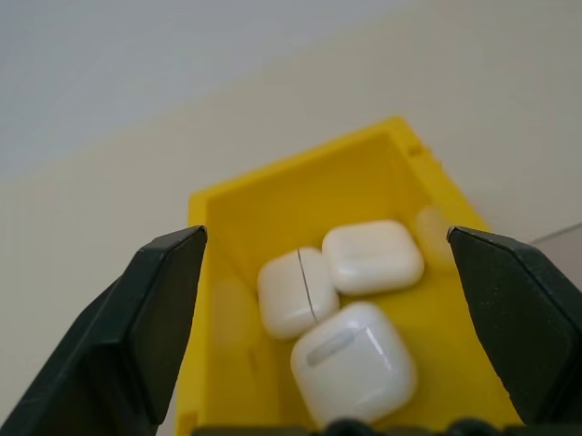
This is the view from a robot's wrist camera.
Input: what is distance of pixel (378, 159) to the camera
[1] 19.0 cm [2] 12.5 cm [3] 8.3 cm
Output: [1] 19.0 cm
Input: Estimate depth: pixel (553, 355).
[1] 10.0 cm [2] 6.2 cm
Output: [2] 6.2 cm
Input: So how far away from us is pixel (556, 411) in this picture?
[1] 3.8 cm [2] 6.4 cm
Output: [2] 6.4 cm
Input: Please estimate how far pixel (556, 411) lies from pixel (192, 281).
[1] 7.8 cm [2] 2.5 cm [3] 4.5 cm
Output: [1] 7.8 cm
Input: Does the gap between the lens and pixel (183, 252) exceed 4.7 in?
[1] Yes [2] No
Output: [2] No
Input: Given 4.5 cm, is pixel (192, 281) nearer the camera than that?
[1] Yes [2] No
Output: [2] No
